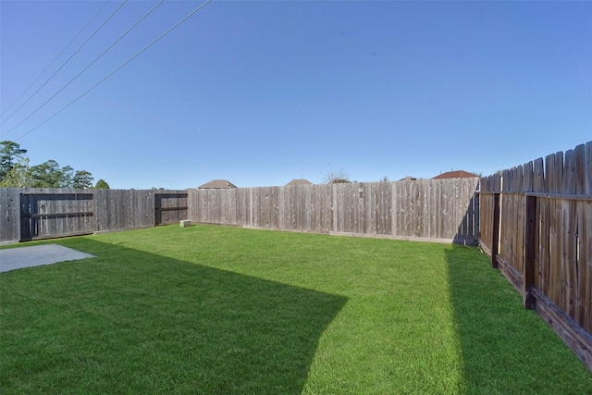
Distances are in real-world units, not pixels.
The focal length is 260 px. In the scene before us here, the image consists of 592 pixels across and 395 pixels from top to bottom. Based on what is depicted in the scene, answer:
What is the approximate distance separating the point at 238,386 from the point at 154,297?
221cm

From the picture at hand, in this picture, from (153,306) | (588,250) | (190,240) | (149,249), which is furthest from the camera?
(190,240)

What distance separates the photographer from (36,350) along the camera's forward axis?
2141 mm

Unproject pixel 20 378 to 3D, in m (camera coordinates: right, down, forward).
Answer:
(-1.90, 1.25, 1.79)

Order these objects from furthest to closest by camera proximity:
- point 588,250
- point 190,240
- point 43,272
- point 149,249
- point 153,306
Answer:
point 190,240
point 149,249
point 43,272
point 153,306
point 588,250

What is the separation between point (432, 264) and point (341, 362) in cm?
369

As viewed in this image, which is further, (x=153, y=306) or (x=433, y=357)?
(x=153, y=306)

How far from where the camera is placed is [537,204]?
9.53 feet

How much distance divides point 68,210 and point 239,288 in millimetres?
9728

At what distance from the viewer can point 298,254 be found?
5.86 metres

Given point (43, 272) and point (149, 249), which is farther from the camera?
point (149, 249)

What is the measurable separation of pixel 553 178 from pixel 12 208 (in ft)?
42.7

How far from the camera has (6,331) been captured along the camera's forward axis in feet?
8.11

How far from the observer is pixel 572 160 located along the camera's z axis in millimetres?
2125

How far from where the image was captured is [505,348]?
2094mm

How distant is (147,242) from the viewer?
25.3 ft

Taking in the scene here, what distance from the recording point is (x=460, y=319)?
2.60m

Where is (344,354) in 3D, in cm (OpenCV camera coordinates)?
(38, 122, 201)

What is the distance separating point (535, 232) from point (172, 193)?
526 inches

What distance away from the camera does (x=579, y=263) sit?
201 centimetres

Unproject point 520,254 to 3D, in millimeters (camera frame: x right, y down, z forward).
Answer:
(2934, 750, 3385)

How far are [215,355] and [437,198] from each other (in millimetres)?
6955

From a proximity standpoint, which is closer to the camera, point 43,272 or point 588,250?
point 588,250
